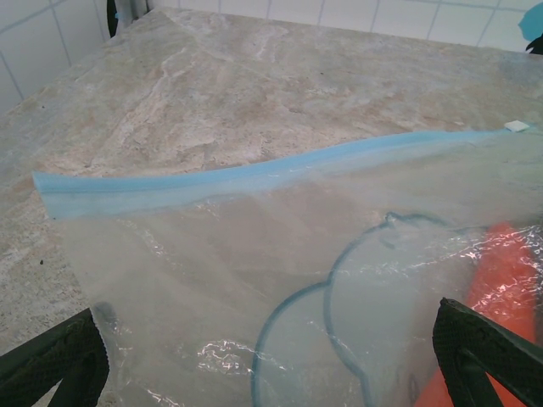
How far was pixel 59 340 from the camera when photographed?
72 mm

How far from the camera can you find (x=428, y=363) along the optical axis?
13.8cm

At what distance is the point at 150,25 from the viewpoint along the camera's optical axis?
1.288ft

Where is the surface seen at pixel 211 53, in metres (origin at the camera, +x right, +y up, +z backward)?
(-0.062, 0.159, -0.347)

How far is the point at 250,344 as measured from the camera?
0.139m

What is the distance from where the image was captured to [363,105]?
0.954 feet

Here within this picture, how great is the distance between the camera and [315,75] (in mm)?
328

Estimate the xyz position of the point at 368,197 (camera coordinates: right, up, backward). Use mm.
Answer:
(61, 5, -208)

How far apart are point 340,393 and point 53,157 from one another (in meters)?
0.216

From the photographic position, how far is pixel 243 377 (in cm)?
12.9

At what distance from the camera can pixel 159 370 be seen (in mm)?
129

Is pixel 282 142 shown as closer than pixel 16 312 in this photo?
No

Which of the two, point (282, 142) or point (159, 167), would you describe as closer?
point (159, 167)

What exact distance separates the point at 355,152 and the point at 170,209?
0.134m

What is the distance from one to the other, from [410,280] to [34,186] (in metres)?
0.217

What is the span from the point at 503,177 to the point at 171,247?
0.225m

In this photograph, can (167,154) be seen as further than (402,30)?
No
